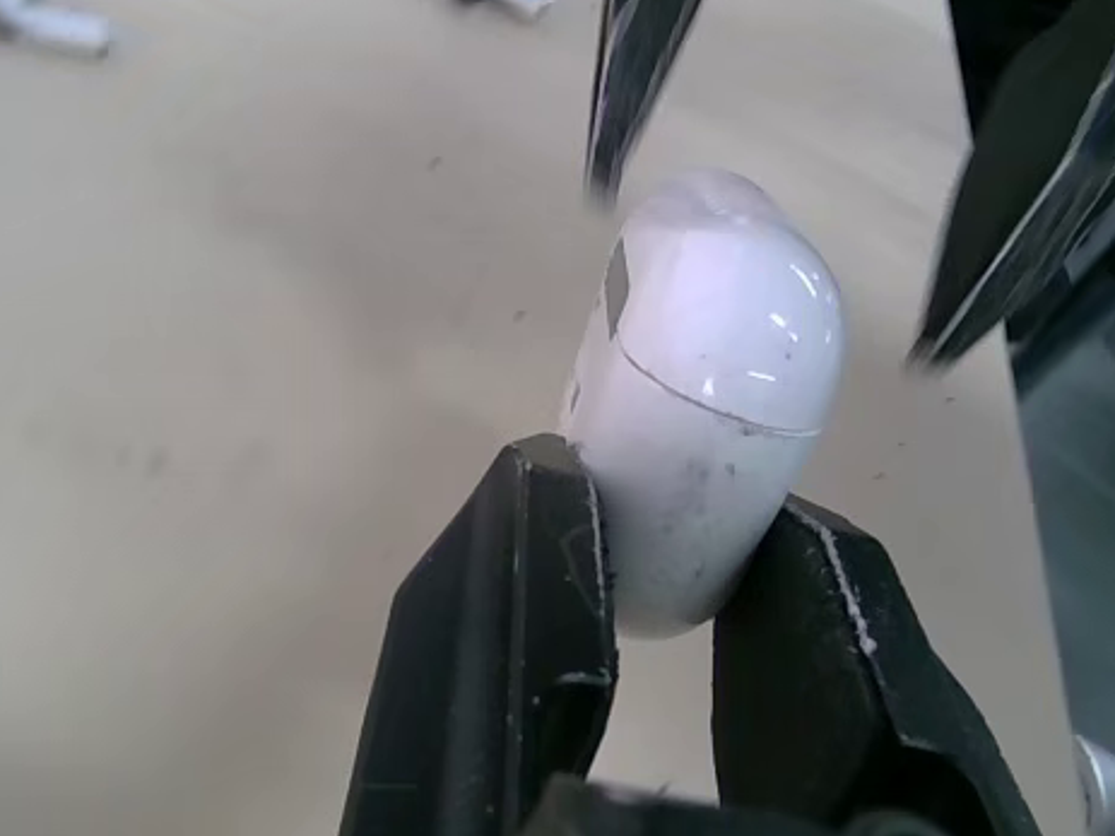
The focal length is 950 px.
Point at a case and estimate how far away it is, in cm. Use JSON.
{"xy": [706, 405], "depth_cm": 7.5}
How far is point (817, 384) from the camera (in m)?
0.077
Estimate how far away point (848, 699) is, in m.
0.066
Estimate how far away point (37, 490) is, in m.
0.134
